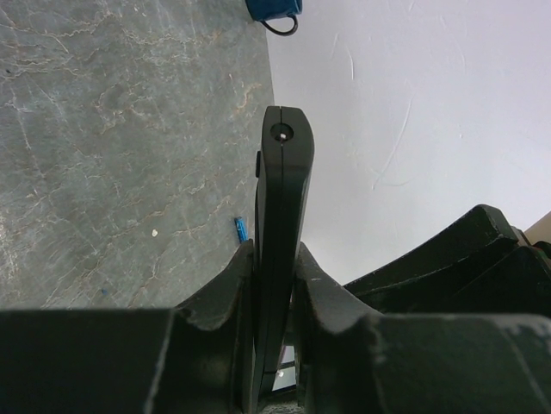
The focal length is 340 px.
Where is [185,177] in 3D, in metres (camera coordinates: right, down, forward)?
(-0.098, -0.031, 0.345)

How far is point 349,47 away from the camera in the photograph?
2.261 feet

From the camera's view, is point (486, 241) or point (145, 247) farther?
point (145, 247)

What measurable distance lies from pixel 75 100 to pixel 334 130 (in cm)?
57.3

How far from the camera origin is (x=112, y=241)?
0.243 m

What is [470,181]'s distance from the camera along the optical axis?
0.688m

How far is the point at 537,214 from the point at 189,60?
0.707m

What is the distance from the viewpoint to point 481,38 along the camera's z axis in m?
0.634

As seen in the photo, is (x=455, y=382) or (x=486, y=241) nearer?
(x=455, y=382)

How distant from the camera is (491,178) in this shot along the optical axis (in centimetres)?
67.8

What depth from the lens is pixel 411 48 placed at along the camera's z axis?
0.665 meters

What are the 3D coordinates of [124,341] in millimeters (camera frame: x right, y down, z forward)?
(-15, 12, 31)

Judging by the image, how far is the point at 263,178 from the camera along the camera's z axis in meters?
0.084

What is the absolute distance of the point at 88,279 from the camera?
0.220 meters

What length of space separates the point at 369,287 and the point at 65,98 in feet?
0.711

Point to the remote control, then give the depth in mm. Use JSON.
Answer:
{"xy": [284, 172], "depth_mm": 83}

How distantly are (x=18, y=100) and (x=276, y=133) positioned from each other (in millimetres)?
176
